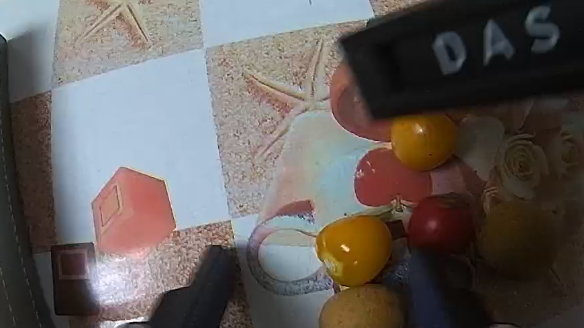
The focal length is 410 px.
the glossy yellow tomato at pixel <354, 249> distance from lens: 4.5 inches
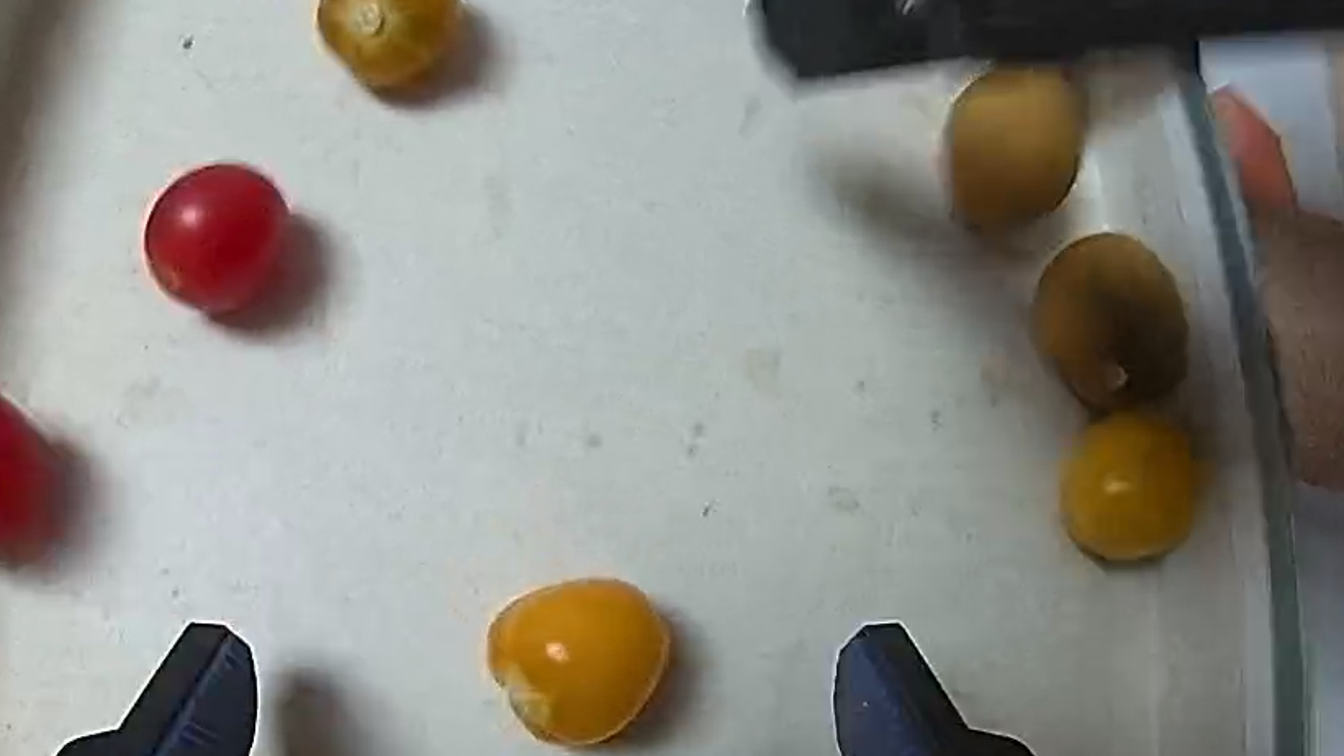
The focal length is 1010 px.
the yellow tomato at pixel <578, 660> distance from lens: 4.7 inches
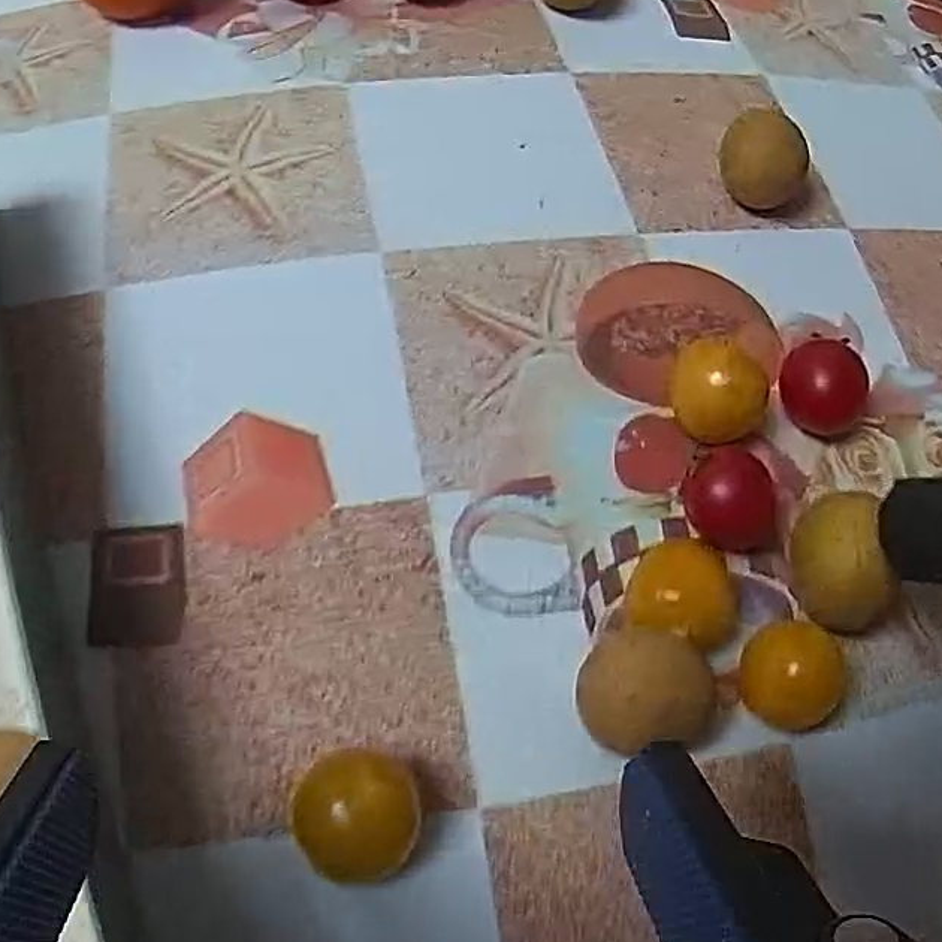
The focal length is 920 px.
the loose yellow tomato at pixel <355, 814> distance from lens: 5.9 inches
